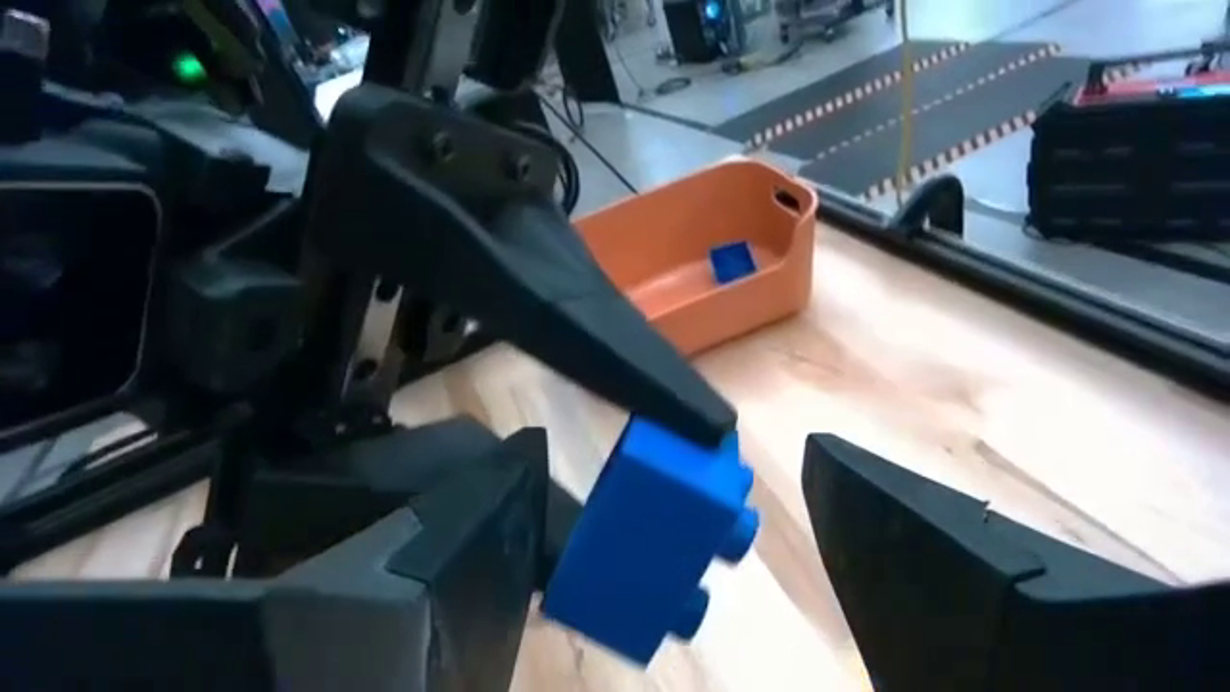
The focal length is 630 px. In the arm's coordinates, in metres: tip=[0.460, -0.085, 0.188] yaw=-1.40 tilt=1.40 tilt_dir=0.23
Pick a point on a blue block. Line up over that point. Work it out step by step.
Blue block: pixel (667, 518)
Where the gripper would land: (685, 457)
Error right in the image ~ -0.003 m
Error up in the image ~ -0.021 m
Image right, in the arm's axes = (cos(yaw), sin(yaw)) = (cos(-1.40), sin(-1.40)) = (0.170, -0.985)
Image up, in the arm's axes = (-sin(yaw), cos(yaw)) = (0.985, 0.170)
Move = error right * image right + error up * image up = -0.003 * (0.170, -0.985) + (-0.021) * (0.985, 0.170) = (-0.021, -0.001) m
Goal = tip + move = (0.460, -0.085) + (-0.021, -0.001) = (0.439, -0.086) m
Distance to move = sqrt((-0.021)**2 + (-0.001)**2) = 0.021 m
Already lined up (within 0.02 m)? 0.021 >= 0.02, so no
